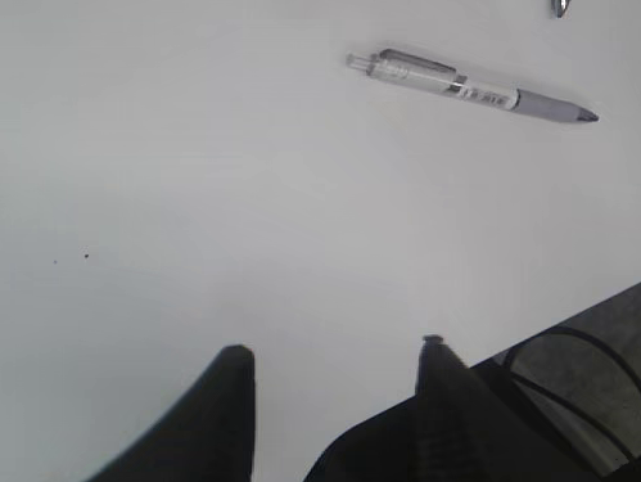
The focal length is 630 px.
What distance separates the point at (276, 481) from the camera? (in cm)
31.6cm
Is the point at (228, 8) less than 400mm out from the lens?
Yes
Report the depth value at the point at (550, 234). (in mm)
358mm
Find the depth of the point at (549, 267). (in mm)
359mm
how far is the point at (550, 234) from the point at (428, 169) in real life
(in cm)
8.5cm
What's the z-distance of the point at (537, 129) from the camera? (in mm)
352mm
